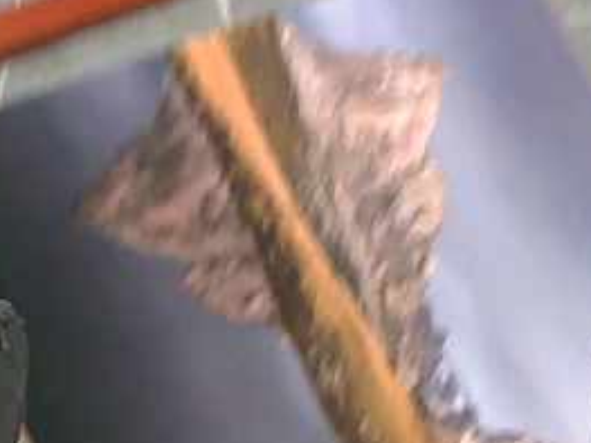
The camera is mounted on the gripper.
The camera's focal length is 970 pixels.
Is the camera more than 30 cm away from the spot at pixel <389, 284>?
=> yes
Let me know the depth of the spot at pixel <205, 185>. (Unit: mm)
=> It's roughly 500 mm from the lens.
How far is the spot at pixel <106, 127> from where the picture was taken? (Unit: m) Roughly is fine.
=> 0.49 m, roughly.
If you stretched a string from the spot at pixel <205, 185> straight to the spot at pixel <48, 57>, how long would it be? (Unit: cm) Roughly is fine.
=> Around 10 cm, point to point.
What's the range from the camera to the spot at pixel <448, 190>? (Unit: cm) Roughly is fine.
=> 55 cm or so.
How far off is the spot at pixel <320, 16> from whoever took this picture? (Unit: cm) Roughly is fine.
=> Roughly 55 cm.
